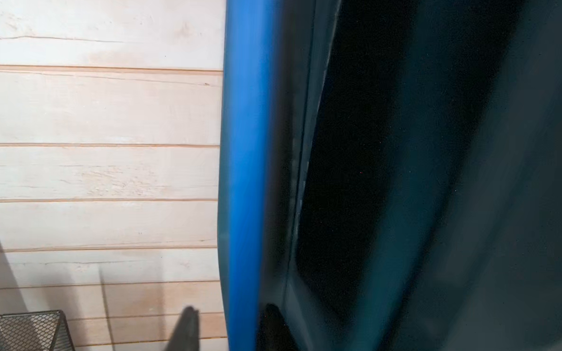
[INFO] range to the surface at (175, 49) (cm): 26
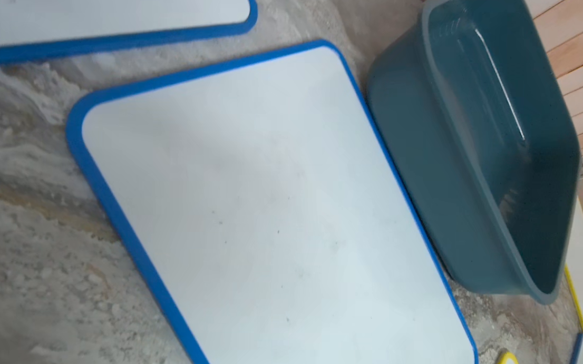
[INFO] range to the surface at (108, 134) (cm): 17
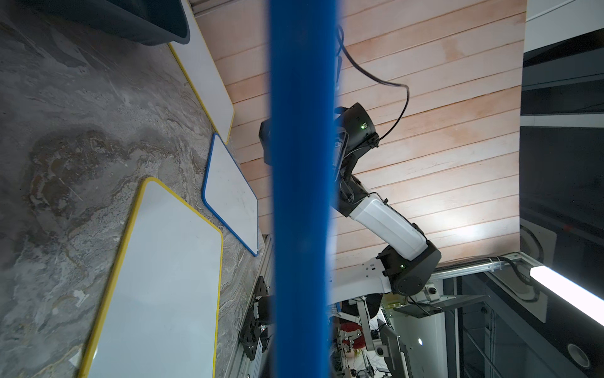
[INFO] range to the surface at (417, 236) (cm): 42
